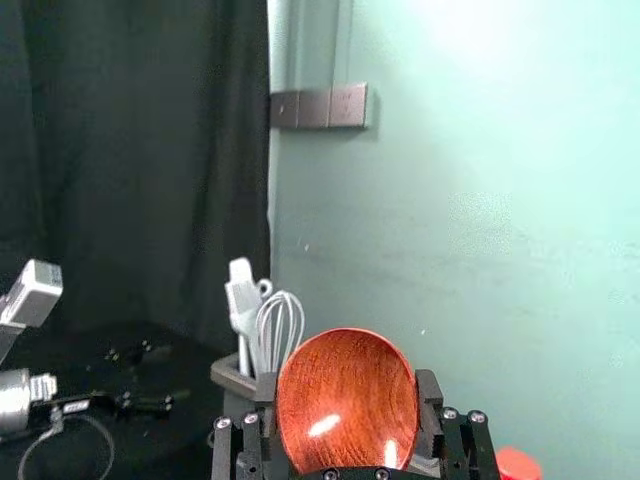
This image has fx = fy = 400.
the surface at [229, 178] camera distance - 958 mm
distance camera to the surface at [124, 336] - 811 mm
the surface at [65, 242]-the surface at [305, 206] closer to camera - The surface at [65, 242]
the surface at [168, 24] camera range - 814 mm
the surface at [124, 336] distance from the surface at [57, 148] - 389 mm
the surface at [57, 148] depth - 729 mm
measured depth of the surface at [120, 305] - 859 mm
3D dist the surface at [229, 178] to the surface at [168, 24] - 346 mm
